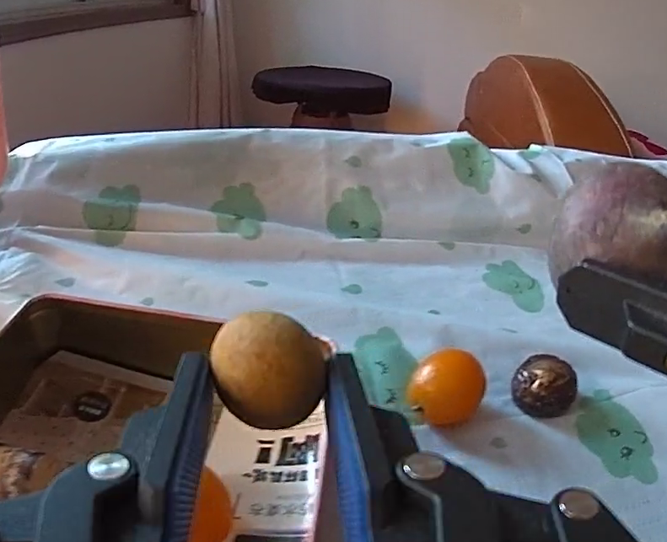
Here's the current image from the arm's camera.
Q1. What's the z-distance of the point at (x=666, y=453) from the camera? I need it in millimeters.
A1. Approximately 219 mm.

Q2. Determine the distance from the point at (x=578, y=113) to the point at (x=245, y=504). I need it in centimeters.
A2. Roughly 137.9 cm in a straight line.

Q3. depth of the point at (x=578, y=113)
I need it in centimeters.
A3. It's 125.1 cm away.

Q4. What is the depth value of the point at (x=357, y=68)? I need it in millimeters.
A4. The point at (x=357, y=68) sits about 2364 mm away.

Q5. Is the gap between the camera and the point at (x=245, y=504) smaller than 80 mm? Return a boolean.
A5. False

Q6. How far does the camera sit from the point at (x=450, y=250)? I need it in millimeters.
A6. Around 386 mm.

